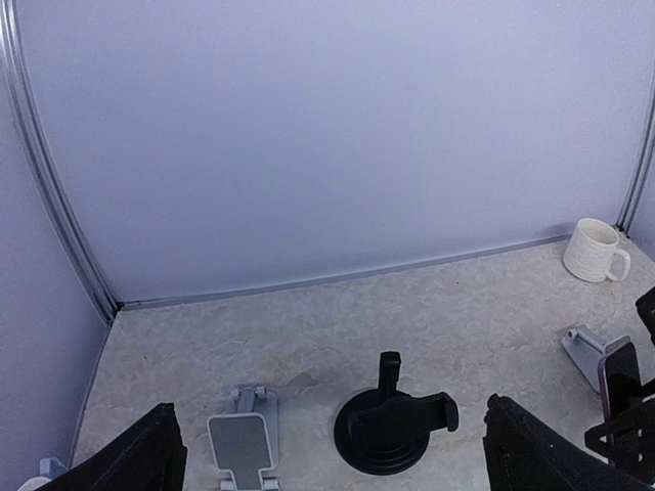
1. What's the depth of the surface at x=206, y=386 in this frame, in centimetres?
Approx. 45.5 cm.
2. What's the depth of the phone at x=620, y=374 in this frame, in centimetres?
Approx. 21.5 cm.
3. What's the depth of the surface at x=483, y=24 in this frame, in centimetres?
Approx. 44.0 cm.
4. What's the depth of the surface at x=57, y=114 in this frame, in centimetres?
Approx. 41.4 cm.
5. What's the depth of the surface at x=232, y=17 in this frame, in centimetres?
Approx. 39.8 cm.
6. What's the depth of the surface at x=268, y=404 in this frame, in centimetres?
Approx. 42.0 cm.
